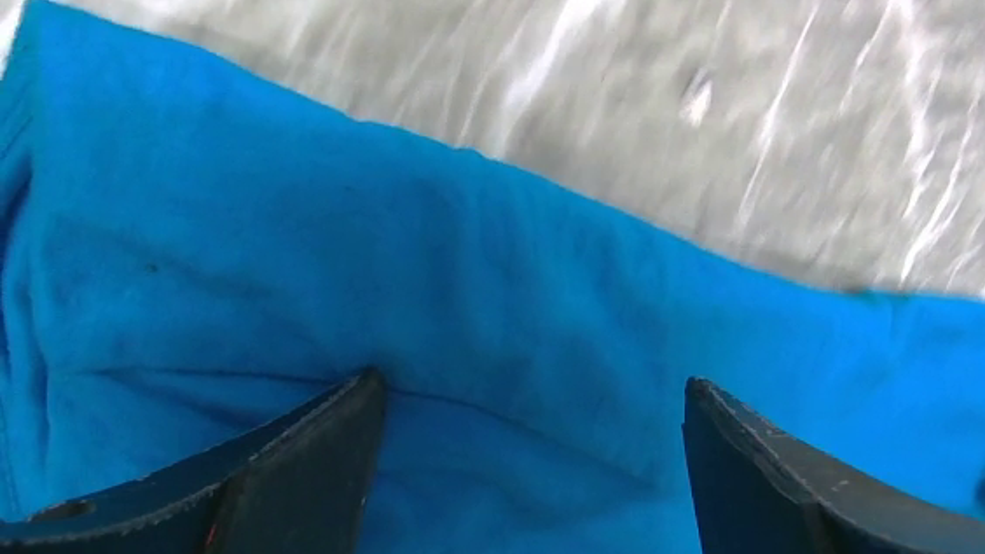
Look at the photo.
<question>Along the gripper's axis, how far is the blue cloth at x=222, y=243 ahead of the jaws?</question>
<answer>1.4 cm.</answer>
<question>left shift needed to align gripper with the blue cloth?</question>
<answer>Yep.</answer>
